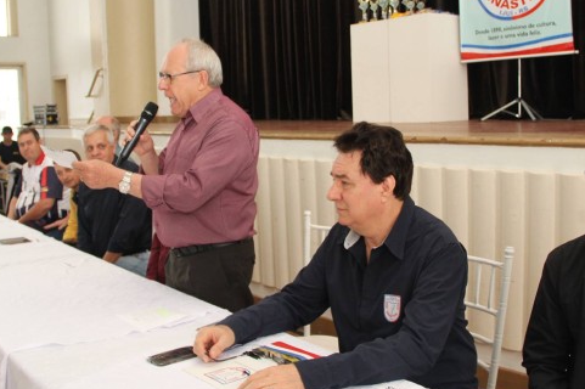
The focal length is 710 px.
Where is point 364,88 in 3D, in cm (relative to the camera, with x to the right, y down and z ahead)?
(52, -77, 512)

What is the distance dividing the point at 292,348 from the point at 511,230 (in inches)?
65.1

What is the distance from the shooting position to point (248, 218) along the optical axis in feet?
7.98

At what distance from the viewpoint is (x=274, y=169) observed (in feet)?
14.2

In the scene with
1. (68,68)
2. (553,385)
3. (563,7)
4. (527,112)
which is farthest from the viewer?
(68,68)

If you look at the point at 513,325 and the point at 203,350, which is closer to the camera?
the point at 203,350

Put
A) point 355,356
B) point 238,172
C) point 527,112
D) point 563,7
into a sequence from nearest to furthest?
point 355,356 < point 238,172 < point 563,7 < point 527,112

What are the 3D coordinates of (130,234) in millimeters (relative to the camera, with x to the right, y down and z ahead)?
(-773, 189, 3391)

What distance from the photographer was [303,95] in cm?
722

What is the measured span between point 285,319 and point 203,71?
0.97m

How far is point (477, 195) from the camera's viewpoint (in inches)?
122

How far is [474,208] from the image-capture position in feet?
10.3

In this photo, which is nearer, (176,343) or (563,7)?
(176,343)

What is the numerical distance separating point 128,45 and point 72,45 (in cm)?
420

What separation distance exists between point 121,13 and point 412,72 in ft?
12.3

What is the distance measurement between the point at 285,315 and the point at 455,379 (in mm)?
427

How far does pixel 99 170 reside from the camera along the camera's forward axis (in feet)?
6.85

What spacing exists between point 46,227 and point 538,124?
3.09 metres

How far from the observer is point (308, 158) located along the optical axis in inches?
162

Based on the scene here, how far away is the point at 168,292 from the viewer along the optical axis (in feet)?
7.10

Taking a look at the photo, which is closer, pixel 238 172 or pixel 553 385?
pixel 553 385

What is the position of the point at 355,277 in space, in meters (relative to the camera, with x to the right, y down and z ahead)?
(0.15, 0.20, 1.69)

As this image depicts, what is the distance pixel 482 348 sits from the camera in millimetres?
3197
